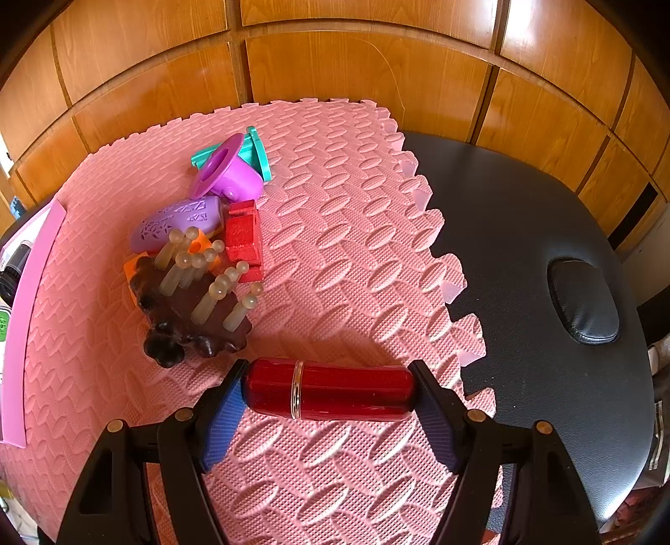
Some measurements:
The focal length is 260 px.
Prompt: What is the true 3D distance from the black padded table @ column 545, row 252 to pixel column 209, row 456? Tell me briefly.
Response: Approximately 32.7 cm.

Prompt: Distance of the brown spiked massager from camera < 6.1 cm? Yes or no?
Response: no

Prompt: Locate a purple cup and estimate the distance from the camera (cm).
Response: column 228, row 176, 14.5 cm

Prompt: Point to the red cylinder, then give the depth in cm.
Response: column 331, row 394, 9.7 cm

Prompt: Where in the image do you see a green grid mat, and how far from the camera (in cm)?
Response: There isn't a green grid mat in this view.

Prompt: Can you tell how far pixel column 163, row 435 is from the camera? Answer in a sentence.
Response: I'd estimate 5.8 cm.

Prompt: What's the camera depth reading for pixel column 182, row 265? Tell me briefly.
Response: About 8.7 cm from the camera.

